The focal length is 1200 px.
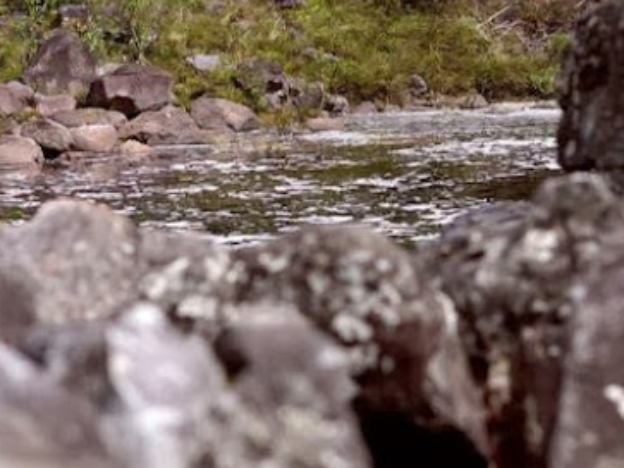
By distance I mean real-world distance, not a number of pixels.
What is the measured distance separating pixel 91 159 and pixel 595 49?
14439mm

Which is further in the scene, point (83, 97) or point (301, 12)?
point (301, 12)

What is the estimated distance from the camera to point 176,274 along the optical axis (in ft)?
12.1

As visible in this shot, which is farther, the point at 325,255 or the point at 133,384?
the point at 325,255

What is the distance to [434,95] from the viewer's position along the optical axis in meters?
32.0

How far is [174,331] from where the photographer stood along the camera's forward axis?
3085 millimetres

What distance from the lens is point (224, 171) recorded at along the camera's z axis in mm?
16498

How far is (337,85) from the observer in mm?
31845

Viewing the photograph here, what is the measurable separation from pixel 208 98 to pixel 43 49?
18.9 ft

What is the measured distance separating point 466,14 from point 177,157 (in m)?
22.7

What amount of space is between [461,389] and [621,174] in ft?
11.4

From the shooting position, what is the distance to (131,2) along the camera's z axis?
3454 centimetres

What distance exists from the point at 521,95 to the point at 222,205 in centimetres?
2089

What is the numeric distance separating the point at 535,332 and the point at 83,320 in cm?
133

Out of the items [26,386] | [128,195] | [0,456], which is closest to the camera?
[0,456]

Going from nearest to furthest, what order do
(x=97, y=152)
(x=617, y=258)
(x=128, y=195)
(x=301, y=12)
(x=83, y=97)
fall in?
1. (x=617, y=258)
2. (x=128, y=195)
3. (x=97, y=152)
4. (x=83, y=97)
5. (x=301, y=12)

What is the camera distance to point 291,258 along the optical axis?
357 cm

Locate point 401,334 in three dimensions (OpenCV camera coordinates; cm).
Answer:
(25, 28, 337)

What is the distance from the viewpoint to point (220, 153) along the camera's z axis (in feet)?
65.0

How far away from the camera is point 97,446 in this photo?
2.35m

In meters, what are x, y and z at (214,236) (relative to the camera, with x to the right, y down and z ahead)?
(-0.80, 0.02, 9.70)

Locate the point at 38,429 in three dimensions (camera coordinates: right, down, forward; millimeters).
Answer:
(-514, 367, 2241)

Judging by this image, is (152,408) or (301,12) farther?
(301,12)
